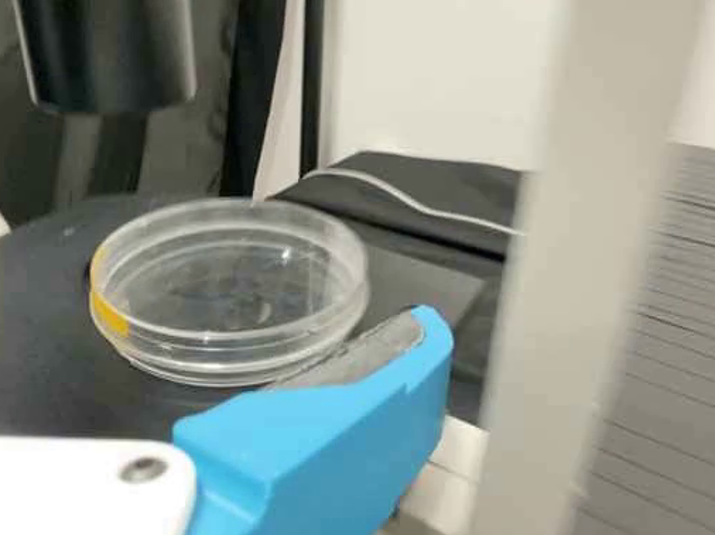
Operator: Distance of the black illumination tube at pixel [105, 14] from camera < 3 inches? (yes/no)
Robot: No
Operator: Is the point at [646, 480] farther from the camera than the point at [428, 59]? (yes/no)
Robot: No
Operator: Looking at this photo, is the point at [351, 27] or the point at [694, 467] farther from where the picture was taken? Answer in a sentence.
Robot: From the camera's viewpoint, the farther of the point at [351, 27] and the point at [694, 467] is the point at [351, 27].
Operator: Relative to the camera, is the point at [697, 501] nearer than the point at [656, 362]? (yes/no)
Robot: Yes
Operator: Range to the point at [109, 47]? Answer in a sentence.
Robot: The range from the camera to the point at [109, 47] is 5.7 inches.
